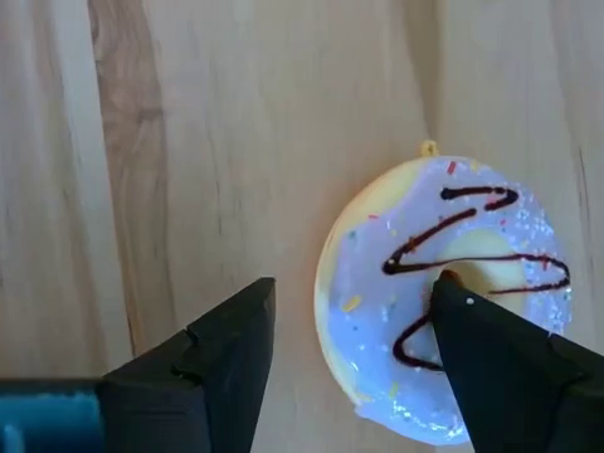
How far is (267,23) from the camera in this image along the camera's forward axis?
12.8cm

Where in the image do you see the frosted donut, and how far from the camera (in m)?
(404, 296), 0.101 m

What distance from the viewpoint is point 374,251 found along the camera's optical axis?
0.10 meters

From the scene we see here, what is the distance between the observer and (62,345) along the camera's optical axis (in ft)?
0.34

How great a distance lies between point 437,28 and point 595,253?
0.397 feet

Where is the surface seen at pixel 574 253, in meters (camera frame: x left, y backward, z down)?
(-0.118, -0.169, 0.012)

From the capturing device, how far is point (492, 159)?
0.16 meters

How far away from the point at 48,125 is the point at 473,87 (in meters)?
0.14

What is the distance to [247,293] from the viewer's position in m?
0.09

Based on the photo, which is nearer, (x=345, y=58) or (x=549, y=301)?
(x=549, y=301)

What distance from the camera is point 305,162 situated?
0.13 metres

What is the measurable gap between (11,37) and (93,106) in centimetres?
2.4

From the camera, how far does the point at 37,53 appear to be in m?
0.11

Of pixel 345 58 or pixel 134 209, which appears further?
pixel 345 58

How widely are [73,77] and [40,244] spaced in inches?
1.73

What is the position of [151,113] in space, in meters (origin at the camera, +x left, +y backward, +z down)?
(0.041, -0.115, -0.031)

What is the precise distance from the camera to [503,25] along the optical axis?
16.3cm

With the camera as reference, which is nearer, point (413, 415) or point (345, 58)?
point (413, 415)
